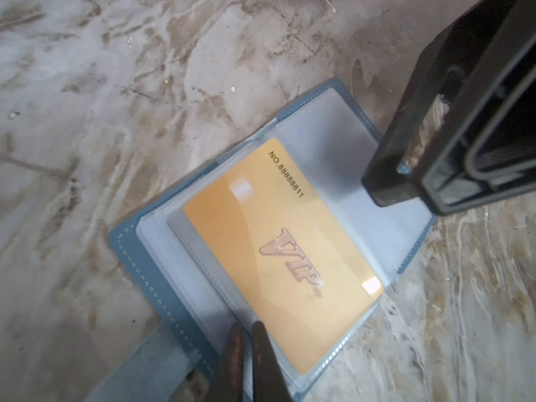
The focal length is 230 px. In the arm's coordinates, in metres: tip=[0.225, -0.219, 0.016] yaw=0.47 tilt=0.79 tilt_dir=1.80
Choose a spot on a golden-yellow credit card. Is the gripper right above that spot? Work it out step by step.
Golden-yellow credit card: pixel (278, 253)
Going straight down, the gripper lands at: (239, 335)
Gap right in the picture: about 0.015 m
Gap up in the picture: about 0.033 m
Picture right, in the arm's axes = (cos(yaw), sin(yaw)) = (cos(0.47), sin(0.47)) = (0.892, 0.453)
Picture up, in the arm's axes = (-sin(yaw), cos(yaw)) = (-0.453, 0.892)
Move = gap right * picture right + gap up * picture up = 0.015 * (0.892, 0.453) + 0.033 * (-0.453, 0.892) = (-0.002, 0.036) m
New position = tip + move = (0.225, -0.219) + (-0.002, 0.036) = (0.223, -0.183) m
Length of the move = sqrt((-0.002)^2 + 0.036^2) = 0.036 m
Lined up (within 0.02 m)? 0.036 >= 0.02, so no
